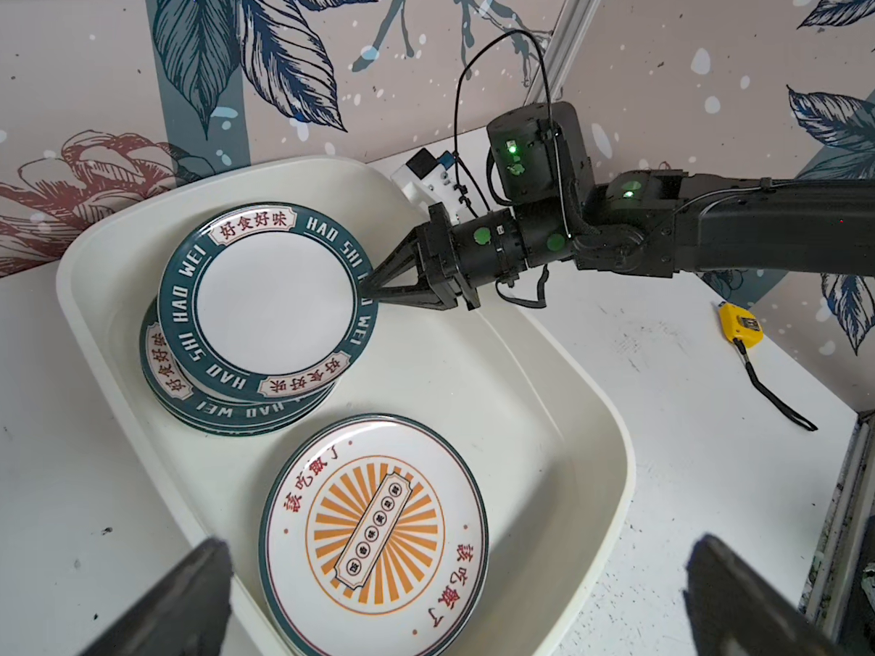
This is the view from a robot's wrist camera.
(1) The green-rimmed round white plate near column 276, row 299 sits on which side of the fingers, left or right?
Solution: left
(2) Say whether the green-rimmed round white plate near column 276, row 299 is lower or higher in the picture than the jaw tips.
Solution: higher
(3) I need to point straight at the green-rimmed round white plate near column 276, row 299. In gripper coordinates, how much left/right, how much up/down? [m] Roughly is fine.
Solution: left 0.17 and down 0.14
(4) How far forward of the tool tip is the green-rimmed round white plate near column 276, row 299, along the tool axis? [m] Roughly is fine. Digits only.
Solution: 0.34
